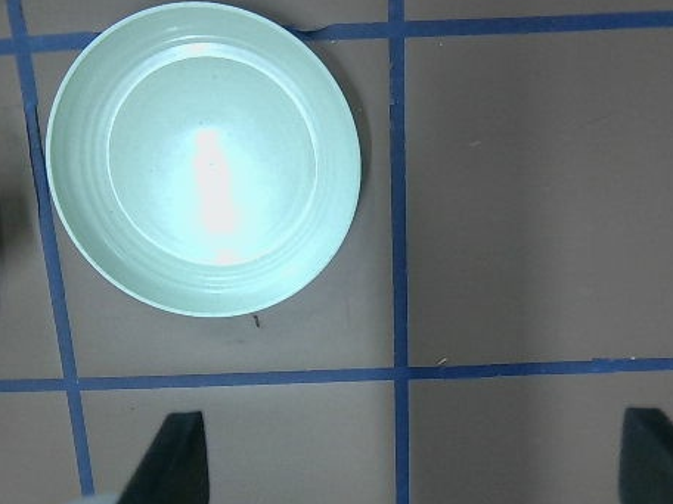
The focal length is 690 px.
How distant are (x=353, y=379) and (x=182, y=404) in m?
0.126

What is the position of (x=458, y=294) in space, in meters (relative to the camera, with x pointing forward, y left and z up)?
(0.478, -0.085, -0.029)

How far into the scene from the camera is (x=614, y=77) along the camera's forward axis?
437mm

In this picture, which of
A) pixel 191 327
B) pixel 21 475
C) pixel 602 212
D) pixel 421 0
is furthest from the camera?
pixel 21 475

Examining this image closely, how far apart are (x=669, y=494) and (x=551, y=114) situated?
0.361 meters

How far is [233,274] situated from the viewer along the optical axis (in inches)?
18.46

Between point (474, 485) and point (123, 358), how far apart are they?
0.276m

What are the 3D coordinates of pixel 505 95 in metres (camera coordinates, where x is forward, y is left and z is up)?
(0.443, -0.109, 0.102)

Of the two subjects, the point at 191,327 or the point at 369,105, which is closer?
the point at 369,105

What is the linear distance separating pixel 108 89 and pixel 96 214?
3.18 inches

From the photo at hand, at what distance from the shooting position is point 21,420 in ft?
1.688

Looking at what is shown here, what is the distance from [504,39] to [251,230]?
205mm

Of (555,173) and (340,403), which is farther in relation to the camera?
(340,403)

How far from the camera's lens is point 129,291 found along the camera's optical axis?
0.456 metres

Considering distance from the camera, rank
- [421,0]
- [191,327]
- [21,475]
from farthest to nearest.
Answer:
[21,475] → [191,327] → [421,0]

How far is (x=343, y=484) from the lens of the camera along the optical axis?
52.0cm

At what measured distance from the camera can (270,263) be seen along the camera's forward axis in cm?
46.6

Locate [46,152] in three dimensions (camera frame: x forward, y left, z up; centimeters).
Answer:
(43.6, 18.0, 6.2)

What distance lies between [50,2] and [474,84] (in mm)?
271

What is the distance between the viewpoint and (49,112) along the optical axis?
455 millimetres

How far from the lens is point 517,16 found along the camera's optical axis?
16.95 inches

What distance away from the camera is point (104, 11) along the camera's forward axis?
0.438 m
